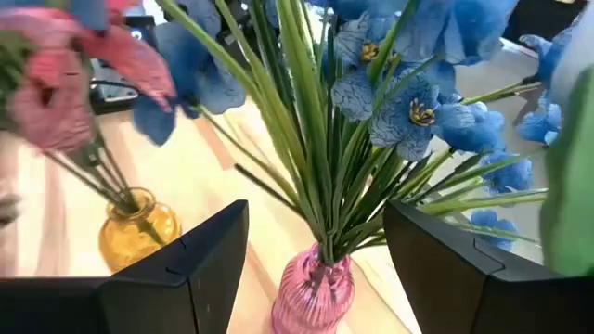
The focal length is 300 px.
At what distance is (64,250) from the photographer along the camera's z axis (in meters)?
0.32

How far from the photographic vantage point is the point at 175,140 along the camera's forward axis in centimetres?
48.0

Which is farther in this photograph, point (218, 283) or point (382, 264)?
point (382, 264)

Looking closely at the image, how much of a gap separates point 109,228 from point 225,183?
0.664 feet

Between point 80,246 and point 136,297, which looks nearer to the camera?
point 136,297

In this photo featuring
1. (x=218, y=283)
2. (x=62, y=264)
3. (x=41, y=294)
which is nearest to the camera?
(x=41, y=294)

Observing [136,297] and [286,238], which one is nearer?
[136,297]

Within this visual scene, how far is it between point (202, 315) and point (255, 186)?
0.37 m

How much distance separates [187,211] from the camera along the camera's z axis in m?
0.38

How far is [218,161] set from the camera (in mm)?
459

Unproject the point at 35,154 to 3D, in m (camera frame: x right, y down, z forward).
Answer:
(-0.361, -0.014, 0.415)

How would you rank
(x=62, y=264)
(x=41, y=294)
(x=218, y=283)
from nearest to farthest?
(x=41, y=294) → (x=218, y=283) → (x=62, y=264)

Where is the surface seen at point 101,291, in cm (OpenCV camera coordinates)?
(-2.3, 1.5, 3.5)

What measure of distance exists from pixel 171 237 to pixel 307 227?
0.19 meters

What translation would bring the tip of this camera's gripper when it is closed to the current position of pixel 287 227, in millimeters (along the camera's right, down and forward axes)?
(-21, 62, 279)

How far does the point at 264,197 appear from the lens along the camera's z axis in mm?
420

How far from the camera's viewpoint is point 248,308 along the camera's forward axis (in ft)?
1.00

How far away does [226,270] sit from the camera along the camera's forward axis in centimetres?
8.0

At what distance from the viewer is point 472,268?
2.45 inches

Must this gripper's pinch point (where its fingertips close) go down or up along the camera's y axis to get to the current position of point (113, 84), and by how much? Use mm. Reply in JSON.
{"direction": "up", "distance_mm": 156}

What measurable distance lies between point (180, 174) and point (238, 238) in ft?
1.21

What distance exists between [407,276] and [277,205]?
330 millimetres

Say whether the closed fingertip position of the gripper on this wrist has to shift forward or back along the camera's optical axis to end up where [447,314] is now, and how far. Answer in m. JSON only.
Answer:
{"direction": "back", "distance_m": 0.038}

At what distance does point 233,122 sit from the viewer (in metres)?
0.54

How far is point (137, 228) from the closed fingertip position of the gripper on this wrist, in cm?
18.2

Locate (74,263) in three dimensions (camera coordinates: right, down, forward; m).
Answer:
(-0.231, 0.103, 0.312)
